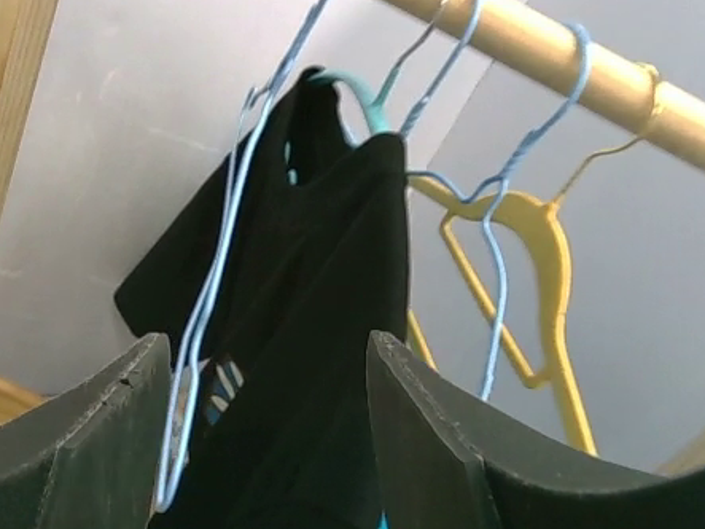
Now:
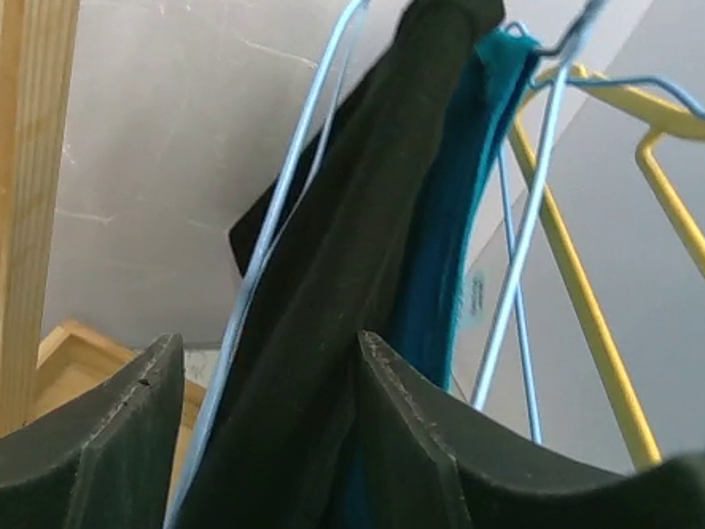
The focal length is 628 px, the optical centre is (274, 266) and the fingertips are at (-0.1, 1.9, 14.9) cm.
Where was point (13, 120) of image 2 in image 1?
out of view
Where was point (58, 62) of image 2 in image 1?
[11, 144]
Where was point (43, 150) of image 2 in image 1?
out of view
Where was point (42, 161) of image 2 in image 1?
out of view
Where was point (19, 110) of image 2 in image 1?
out of view
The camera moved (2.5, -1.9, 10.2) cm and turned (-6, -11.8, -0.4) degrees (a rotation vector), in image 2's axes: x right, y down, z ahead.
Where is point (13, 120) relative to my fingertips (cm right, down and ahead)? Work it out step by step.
Same point in image 1: out of view, so can't triangulate
Estimated depth ≈ 30.3 cm
Right of the camera = (x - centre x) * depth / focal length = (13 - 274) * 30.3 / 628 = -12.6 cm
Down from the camera = (y - centre y) * depth / focal length = (120 - 266) * 30.3 / 628 = -7.0 cm
From the fingertips = (right, down, depth) - fingertips = (-12.6, -7.0, 30.3) - (-0.1, 1.9, 14.9) = (-12.5, -8.9, 15.4) cm
If I closed now, would that point be between the fingertips? no
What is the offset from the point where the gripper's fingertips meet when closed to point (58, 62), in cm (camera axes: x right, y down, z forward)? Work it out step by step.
Same point in image 1: (11, 144)
Lens distortion: small
Without the rotation = (11, 144) rotated by (6, 11.8, 0.4) degrees = (149, 82)
Shift in x = 149 - 58 = 91 px
Pixels from centre = 149 - 274 = -125 px
Depth = (focal length * move right - pixels from centre * move ahead) / shift = (628 * 2.5 - (-125) * 10.2) / 91 = (1570 - (-1275)) / 91 = 2845 / 91 = 31.3 cm
Right of the camera = (x - centre x) * depth / focal length = (58 - 274) * 31.3 / 628 = -10.8 cm
Down from the camera = (y - centre y) * depth / focal length = (62 - 266) * 31.3 / 628 = -10.2 cm
From the fingertips = (right, down, depth) - fingertips = (-10.8, -10.2, 31.3) - (-0.1, 1.9, 14.9) = (-10.7, -12.1, 16.4) cm
If I closed now, would that point be between the fingertips? no
